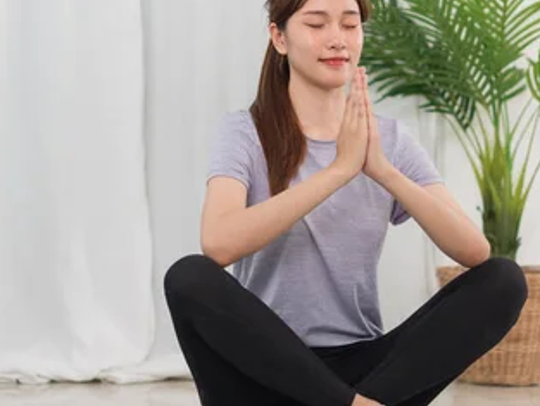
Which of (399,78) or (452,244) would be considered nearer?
(452,244)

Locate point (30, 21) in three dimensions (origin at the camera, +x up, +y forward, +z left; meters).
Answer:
(0.47, 3.70, 0.63)

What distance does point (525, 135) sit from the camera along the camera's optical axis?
399 cm

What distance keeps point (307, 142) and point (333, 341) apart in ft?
1.18

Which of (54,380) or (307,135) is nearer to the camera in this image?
(307,135)

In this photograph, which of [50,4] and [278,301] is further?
[50,4]

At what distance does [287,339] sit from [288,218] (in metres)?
0.20

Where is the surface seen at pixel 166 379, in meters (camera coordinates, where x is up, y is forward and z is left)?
(-0.47, 3.74, 0.28)

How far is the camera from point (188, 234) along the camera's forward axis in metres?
3.79

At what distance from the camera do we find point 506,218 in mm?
3679

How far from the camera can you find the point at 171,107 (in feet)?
12.4

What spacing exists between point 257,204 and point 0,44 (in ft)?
5.13

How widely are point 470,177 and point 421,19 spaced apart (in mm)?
515

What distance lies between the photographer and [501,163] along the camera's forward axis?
12.1 feet

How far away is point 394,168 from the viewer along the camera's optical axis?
7.75 feet

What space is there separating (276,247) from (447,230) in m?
0.32

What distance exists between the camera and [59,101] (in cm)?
370

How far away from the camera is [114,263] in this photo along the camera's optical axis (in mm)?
3722

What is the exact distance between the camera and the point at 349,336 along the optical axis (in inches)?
96.3

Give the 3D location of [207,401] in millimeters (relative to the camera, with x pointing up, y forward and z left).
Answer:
(-347, 2438, 108)
